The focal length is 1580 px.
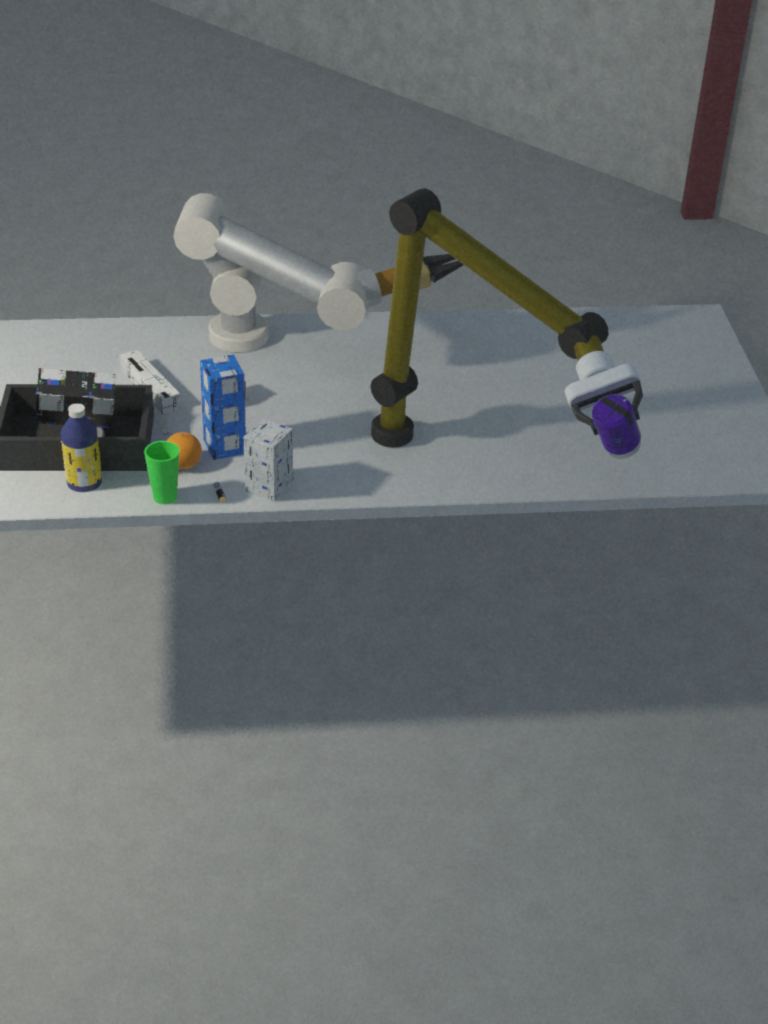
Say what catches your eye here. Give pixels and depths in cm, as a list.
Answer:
- box (150,375): 336.2 cm

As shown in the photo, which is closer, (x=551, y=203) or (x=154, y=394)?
(x=154, y=394)

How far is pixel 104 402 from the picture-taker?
3146mm

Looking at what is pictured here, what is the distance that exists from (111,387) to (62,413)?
0.113m

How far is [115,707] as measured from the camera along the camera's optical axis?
351.9cm

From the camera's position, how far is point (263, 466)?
10.040 ft

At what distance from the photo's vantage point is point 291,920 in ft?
10.111

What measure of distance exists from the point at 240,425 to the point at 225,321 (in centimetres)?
42.3

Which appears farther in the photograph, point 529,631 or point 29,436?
point 529,631

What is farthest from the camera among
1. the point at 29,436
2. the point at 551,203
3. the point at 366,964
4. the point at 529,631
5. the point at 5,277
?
the point at 551,203

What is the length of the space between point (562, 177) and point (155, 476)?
10.022 ft

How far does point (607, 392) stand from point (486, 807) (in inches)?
37.96

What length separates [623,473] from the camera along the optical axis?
3211mm

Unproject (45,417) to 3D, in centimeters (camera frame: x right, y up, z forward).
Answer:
(-68.1, 19.0, 317.4)

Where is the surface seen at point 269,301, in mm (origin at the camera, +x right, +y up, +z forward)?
(-357, 656, 4916)

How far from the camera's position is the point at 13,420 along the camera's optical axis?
3.275 m

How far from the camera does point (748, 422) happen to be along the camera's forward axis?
3.369 m

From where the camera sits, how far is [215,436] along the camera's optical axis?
3167mm
